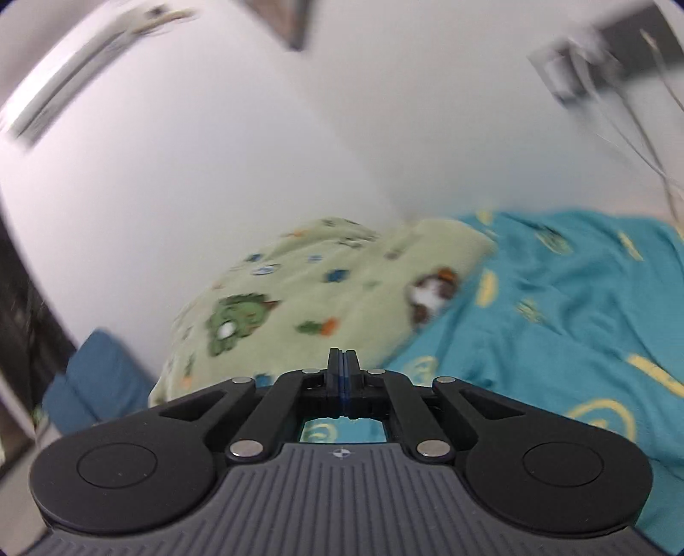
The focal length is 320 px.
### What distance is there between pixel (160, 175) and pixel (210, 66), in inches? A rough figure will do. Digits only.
20

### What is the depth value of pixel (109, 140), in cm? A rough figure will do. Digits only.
96

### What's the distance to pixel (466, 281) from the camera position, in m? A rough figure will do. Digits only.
0.45

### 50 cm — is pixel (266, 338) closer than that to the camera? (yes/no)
no

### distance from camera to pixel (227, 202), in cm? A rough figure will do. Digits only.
110

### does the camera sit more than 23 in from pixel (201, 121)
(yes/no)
yes

